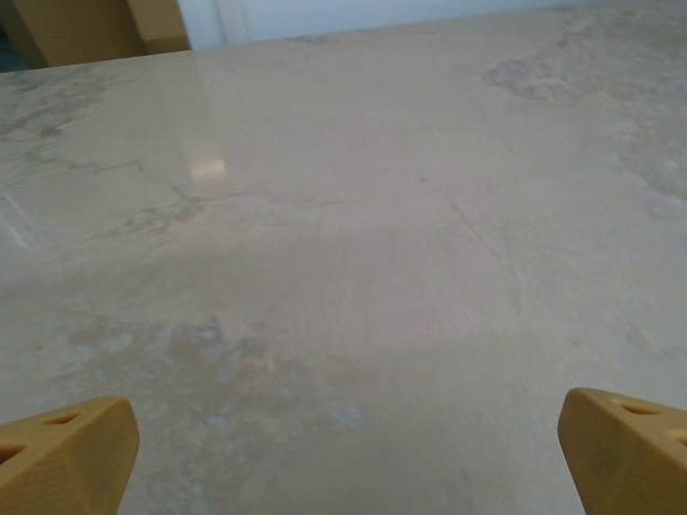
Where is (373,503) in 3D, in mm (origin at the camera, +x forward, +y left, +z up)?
(151, -11, -88)

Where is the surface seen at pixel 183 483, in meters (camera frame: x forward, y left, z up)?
(0.158, 0.060, -0.085)

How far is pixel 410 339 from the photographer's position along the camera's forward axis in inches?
7.70

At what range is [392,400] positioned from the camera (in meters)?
0.177

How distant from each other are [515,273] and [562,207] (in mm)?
63

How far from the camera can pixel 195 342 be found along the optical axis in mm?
199

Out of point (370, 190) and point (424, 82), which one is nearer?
point (370, 190)

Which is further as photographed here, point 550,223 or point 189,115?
point 189,115

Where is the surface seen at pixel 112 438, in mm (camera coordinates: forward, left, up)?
(86, 47, -37)

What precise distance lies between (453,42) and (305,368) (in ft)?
1.206

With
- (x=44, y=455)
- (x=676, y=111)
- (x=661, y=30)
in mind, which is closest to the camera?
(x=44, y=455)

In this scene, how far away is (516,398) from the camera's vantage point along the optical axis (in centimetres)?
17.5

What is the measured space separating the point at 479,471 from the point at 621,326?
0.324ft

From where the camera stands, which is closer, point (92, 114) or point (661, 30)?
point (92, 114)

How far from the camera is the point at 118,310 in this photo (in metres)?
0.213

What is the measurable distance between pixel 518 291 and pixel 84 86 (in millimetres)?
408

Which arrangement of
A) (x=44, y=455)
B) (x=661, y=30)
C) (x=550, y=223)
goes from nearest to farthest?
(x=44, y=455) → (x=550, y=223) → (x=661, y=30)

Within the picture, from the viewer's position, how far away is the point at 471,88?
351mm

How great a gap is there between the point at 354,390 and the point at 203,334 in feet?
0.253

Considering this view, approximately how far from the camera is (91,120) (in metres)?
0.344

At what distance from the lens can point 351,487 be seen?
15.5 cm

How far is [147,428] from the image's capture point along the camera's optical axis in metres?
0.172

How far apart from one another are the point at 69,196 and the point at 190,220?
3.66 inches
